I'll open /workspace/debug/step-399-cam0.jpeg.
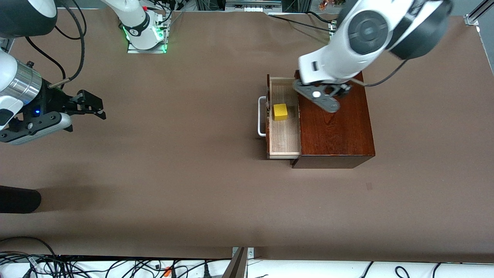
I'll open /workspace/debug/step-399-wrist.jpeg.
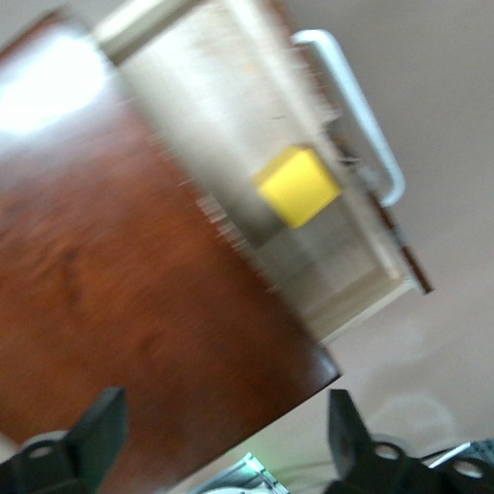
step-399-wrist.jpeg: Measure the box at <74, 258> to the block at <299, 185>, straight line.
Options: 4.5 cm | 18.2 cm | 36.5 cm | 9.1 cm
18.2 cm
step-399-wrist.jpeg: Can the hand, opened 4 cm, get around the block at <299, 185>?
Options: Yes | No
No
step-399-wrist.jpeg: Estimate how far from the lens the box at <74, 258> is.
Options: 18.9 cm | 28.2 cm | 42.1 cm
28.2 cm
